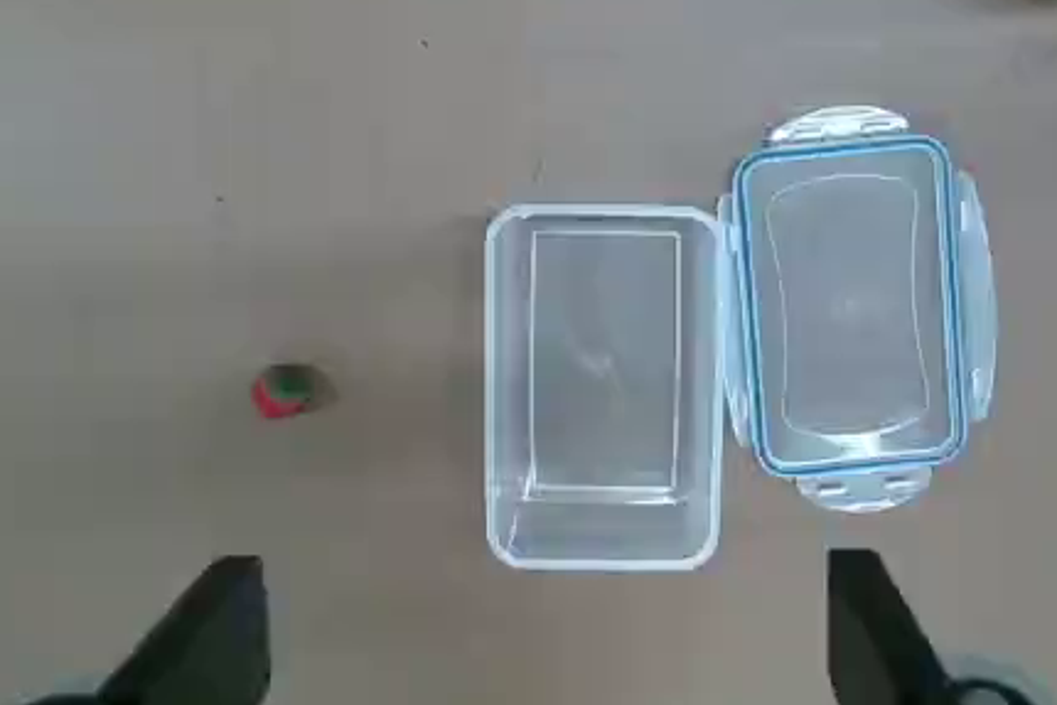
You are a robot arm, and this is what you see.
(1) Need to know how long the translucent lid at pixel <846, 222> is before moving on.
Solution: around 0.196 m
(2) What would you say the width of the translucent lid at pixel <846, 222> is?
Solution: Somewhere near 0.125 m.
(3) Checking: how far is the translucent lid at pixel <846, 222> from my camera right now?
Solution: I'd estimate 0.574 m.
